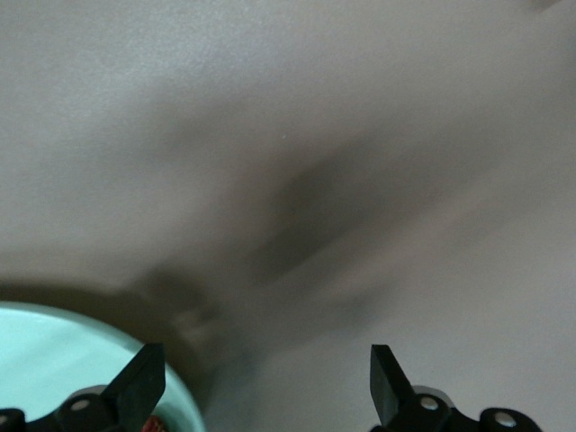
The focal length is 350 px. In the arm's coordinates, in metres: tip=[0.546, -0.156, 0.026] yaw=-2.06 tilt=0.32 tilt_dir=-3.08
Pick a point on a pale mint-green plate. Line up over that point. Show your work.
Pale mint-green plate: pixel (57, 351)
Going straight down, the gripper lands at: (261, 309)
Error right in the image ≈ -0.105 m
Error up in the image ≈ -0.006 m
Image right, in the arm's axes = (cos(yaw), sin(yaw)) = (cos(-2.06), sin(-2.06)) = (-0.470, -0.883)
Image up, in the arm's axes = (-sin(yaw), cos(yaw)) = (0.883, -0.470)
Move = error right × image right + error up × image up = -0.105 × (-0.470, -0.883) + (-0.006) × (0.883, -0.470) = (0.044, 0.096) m
New position = tip + move = (0.546, -0.156) + (0.044, 0.096) = (0.590, -0.060) m
Distance to move = √(0.044² + 0.096²) = 0.106 m
Lined up before the move (within 0.02 m)? 0.106 ≥ 0.02, so no
